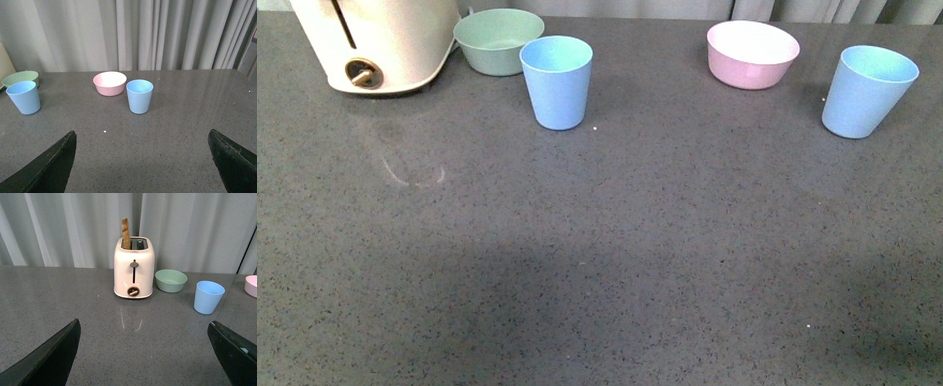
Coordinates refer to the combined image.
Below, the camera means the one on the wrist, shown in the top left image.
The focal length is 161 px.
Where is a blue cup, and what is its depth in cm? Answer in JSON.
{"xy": [139, 96], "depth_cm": 43.2}
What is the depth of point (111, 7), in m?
0.593
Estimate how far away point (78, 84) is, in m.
0.632
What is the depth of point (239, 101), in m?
0.524
